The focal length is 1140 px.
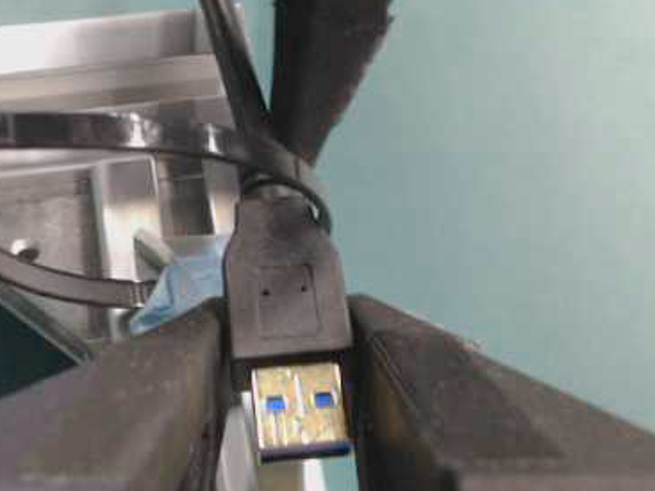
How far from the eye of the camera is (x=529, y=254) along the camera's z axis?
0.229 meters

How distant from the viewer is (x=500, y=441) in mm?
89

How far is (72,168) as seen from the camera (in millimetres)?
176

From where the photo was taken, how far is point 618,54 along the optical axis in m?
0.252

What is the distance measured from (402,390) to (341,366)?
0.103 ft

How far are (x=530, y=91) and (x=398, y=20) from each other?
32 mm

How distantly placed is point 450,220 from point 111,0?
0.279 ft

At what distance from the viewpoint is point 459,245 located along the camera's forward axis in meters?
0.228

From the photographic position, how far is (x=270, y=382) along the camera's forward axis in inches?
5.26

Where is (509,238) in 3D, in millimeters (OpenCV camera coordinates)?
(36, -1, 230)

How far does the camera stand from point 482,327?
221 mm

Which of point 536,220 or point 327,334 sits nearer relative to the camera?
point 327,334

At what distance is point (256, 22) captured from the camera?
0.240 meters

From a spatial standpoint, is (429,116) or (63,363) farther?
(429,116)

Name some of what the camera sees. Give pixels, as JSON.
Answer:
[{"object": "wire", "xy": [290, 295]}]

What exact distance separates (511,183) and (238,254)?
109mm

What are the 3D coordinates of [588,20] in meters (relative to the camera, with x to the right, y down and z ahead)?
(0.057, -0.049, 0.255)

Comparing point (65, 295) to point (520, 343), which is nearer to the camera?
point (65, 295)
